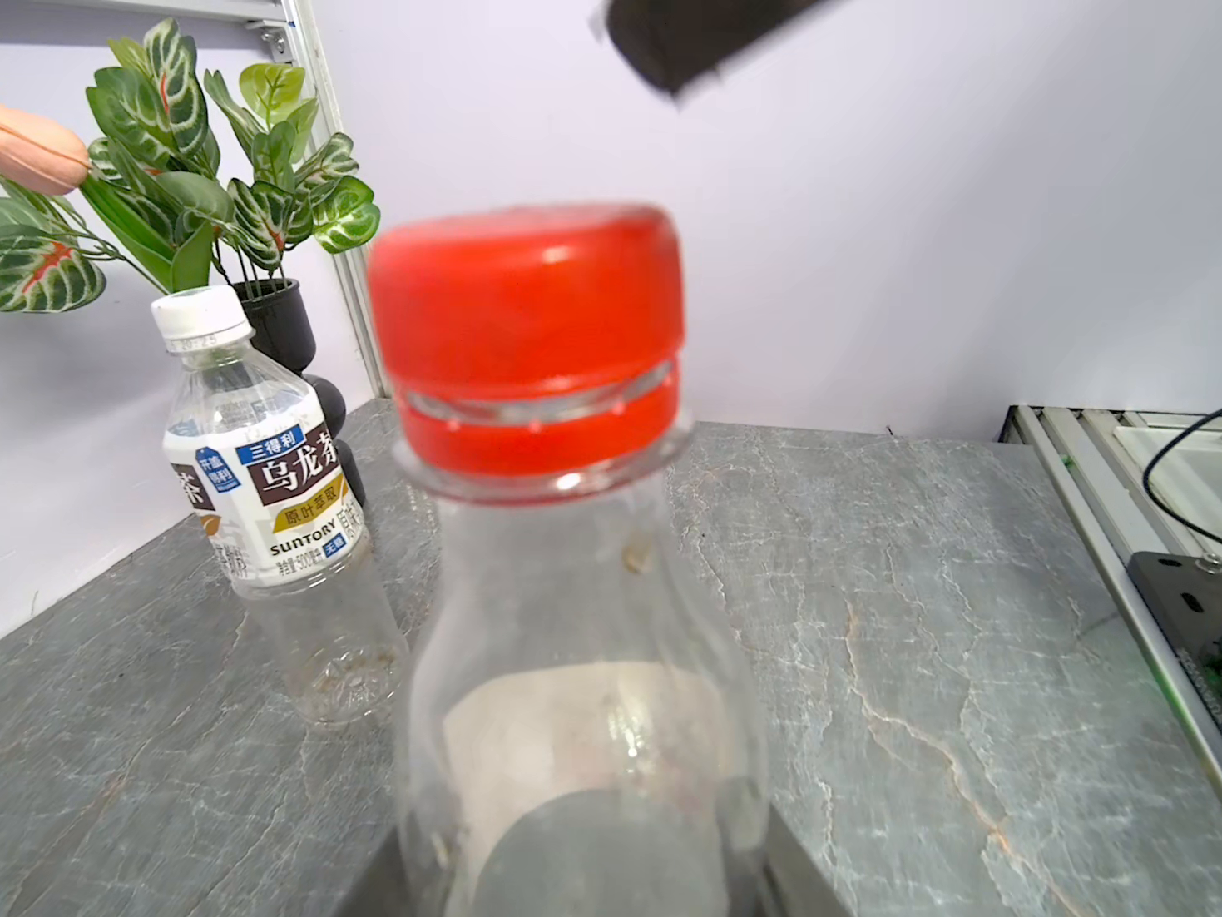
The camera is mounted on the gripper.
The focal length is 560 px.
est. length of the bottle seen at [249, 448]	21 centimetres.
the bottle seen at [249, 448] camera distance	22 centimetres.
